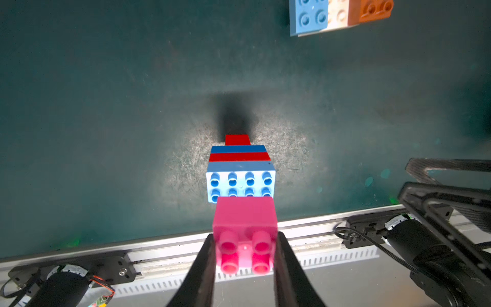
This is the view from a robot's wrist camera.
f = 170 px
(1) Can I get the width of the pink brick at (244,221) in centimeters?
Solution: 3.2 cm.
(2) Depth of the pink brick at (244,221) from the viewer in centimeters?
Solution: 8.7 cm.
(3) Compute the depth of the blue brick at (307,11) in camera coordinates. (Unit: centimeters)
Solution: 16.4 cm.
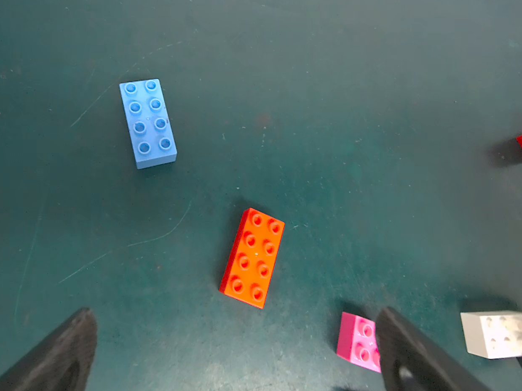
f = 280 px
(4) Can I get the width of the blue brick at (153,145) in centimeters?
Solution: 3.0 cm.
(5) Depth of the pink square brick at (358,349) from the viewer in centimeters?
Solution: 21.3 cm.
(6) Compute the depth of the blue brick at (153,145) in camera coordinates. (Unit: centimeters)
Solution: 21.9 cm.
